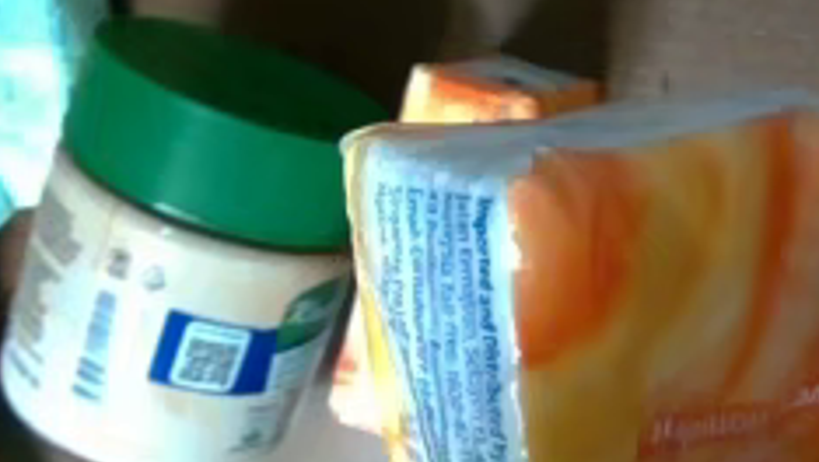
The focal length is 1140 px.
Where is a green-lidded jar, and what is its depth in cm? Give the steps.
Pixel: (187, 274)
Edge pixels: (38, 213), (340, 302)
Size in pixels = sqrt((340 - 38)^2 + (302 - 213)^2) = 315 px
True size ≈ 6.2 cm
Depth = focal length * true size / size in pixels = 1140 * 6.2 / 315 = 22.4 cm
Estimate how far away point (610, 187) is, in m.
0.080
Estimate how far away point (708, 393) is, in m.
0.094
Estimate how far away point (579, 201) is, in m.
0.078
